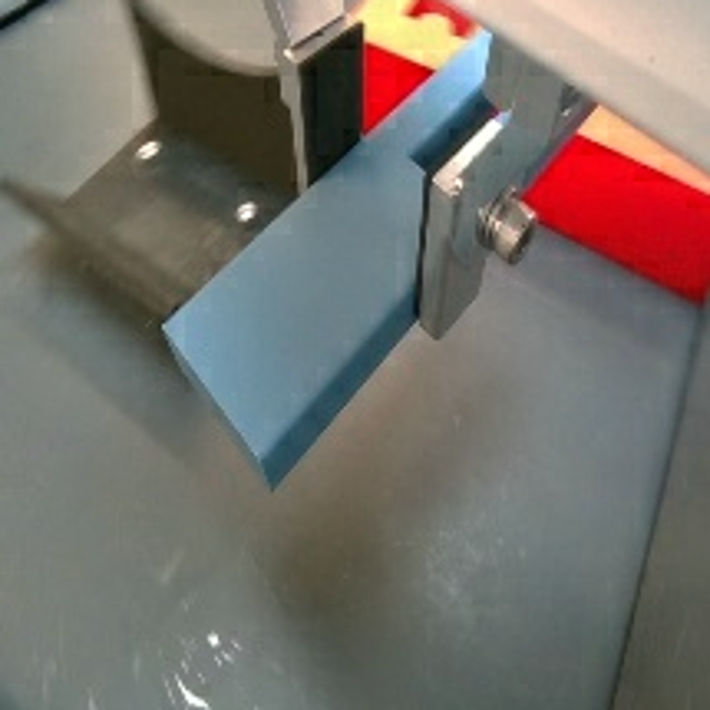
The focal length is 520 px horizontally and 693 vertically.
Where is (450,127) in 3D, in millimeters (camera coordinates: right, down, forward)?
(32, -56, 168)

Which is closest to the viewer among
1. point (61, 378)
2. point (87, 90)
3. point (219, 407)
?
point (219, 407)

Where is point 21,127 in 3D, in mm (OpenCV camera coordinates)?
(-220, -113, 337)

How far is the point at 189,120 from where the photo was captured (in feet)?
1.018

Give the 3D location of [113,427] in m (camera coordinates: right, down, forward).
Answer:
(-0.111, 0.025, 0.238)

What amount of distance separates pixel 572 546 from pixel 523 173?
0.461 ft

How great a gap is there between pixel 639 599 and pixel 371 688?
0.106 metres

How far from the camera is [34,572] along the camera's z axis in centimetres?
20.9

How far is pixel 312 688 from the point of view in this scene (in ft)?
0.626

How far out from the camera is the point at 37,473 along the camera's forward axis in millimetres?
228

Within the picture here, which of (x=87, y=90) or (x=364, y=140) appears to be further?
(x=87, y=90)

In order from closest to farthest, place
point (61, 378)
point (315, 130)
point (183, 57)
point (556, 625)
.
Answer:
point (315, 130), point (556, 625), point (61, 378), point (183, 57)

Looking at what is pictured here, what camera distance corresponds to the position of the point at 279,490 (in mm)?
226

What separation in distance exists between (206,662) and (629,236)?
0.844 ft

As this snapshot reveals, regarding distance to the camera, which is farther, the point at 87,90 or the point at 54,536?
the point at 87,90

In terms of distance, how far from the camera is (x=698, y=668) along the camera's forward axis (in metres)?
0.169

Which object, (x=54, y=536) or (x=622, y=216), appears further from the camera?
(x=622, y=216)

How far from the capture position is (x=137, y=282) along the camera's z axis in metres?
0.230

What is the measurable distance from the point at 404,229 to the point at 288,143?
14.5cm

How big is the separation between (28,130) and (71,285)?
0.391 feet

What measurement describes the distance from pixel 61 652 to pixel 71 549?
0.030m

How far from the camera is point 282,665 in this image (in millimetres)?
194

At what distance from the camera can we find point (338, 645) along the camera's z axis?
198 mm
